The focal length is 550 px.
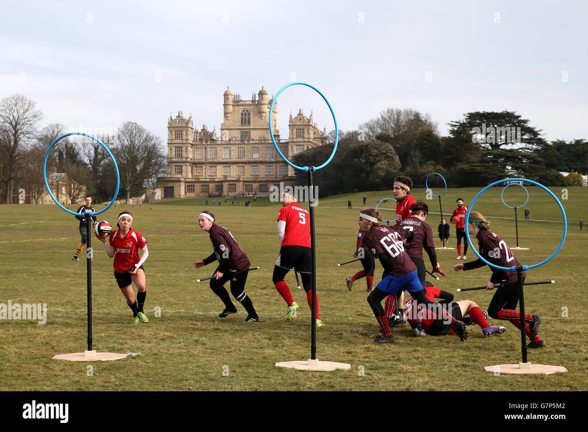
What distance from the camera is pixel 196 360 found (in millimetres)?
7008

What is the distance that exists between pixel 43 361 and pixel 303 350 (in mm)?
3356

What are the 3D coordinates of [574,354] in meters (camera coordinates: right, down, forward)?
(3.64, 1.80, 7.16)

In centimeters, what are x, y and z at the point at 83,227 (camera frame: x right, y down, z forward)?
(-815, 44, 2139)

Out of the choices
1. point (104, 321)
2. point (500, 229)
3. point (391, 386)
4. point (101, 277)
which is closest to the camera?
point (391, 386)

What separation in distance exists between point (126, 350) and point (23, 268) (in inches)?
450

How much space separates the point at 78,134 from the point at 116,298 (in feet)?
17.8

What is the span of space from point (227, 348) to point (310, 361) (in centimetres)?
147

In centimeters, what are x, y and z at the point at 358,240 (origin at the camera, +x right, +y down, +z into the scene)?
(188, 73, 1612)

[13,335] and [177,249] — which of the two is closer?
[13,335]

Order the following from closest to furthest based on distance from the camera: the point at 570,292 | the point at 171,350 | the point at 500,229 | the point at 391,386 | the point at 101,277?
the point at 391,386 → the point at 171,350 → the point at 570,292 → the point at 101,277 → the point at 500,229

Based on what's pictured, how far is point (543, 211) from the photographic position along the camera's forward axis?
188 feet

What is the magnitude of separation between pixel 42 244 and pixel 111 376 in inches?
867

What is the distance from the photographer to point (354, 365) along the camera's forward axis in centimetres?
679

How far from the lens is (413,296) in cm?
830

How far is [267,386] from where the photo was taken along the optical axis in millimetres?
5879

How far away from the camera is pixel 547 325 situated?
894 centimetres

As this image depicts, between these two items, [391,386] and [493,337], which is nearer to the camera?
[391,386]

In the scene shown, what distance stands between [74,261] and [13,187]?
59.6m

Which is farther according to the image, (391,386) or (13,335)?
(13,335)

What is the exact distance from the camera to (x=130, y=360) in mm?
6992

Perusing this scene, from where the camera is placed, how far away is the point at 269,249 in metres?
25.5

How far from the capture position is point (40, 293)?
12547 millimetres
